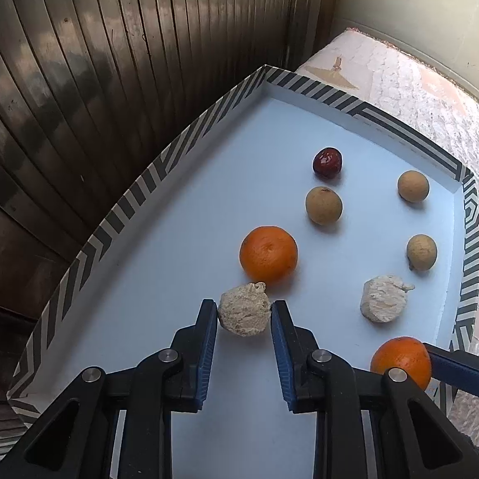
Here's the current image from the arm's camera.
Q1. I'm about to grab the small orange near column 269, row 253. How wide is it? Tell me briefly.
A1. Something like 3.1cm.

